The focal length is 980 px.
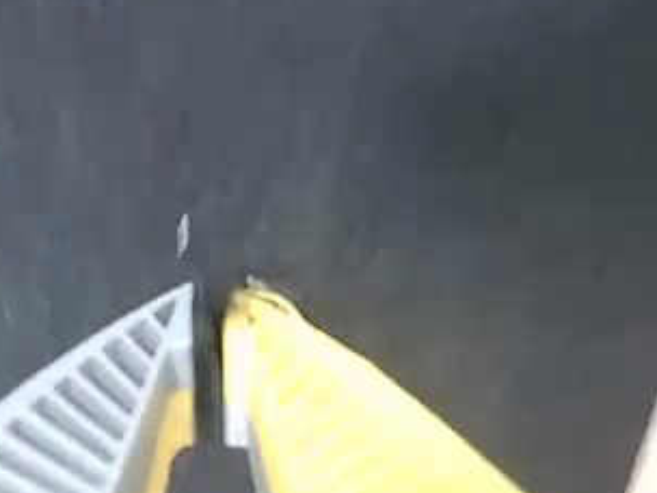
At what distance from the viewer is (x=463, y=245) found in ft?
0.634

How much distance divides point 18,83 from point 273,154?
0.161 ft

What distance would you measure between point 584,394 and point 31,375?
0.110 meters

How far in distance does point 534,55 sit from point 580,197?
29 millimetres

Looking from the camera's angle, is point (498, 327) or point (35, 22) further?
point (498, 327)

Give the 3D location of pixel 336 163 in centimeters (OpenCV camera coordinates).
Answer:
(0.1, -1.6, 18.6)

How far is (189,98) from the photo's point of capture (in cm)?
17.9

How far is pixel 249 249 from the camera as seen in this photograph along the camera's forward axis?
0.620ft

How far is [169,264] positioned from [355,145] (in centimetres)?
4.2

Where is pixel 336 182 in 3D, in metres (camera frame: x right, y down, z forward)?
(0.001, -0.012, 0.187)

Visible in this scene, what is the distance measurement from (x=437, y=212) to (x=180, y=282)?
51mm

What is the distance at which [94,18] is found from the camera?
0.173 meters

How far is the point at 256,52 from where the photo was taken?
0.178 meters

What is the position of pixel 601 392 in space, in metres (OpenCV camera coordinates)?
(0.054, 0.029, 0.205)

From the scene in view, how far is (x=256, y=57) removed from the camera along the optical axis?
178mm

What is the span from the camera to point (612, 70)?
0.186 m

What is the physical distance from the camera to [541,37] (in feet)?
0.601

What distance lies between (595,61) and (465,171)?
0.102 ft

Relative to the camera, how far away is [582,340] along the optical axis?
201 mm
